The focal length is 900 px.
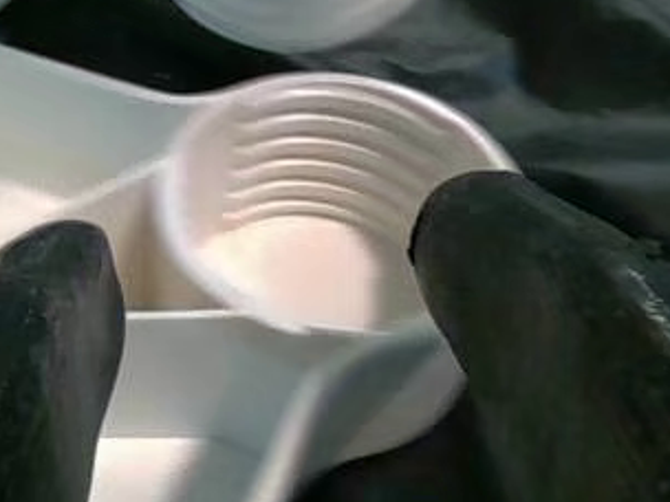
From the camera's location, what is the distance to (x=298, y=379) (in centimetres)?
12.1

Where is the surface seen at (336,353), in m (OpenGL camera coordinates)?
(0.000, -0.013, -0.118)

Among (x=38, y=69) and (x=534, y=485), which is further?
(x=38, y=69)

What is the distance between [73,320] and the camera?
0.255 ft

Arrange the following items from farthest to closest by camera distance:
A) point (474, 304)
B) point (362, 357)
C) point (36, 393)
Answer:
1. point (362, 357)
2. point (474, 304)
3. point (36, 393)

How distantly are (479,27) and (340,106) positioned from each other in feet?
0.266

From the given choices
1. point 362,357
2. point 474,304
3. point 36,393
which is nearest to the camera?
point 36,393

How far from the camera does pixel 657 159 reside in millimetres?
187

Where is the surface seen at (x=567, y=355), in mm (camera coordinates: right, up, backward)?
(18, -8, -75)

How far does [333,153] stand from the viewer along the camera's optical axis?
144mm

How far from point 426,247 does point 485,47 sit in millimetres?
116

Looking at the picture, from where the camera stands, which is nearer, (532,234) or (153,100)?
(532,234)

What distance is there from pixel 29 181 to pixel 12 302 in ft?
0.335

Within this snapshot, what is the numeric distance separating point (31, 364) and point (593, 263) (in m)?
0.047

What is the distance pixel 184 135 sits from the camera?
5.51 inches

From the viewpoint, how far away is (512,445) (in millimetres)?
84

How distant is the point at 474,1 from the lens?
21.7 cm

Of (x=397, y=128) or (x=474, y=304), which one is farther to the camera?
(x=397, y=128)

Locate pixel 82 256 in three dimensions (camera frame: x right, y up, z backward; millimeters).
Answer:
(-25, -1, -89)

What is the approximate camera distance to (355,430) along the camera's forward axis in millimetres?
132

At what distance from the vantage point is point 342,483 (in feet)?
0.454

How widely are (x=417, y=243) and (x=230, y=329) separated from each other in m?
0.030

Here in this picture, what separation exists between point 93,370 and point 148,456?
0.056m
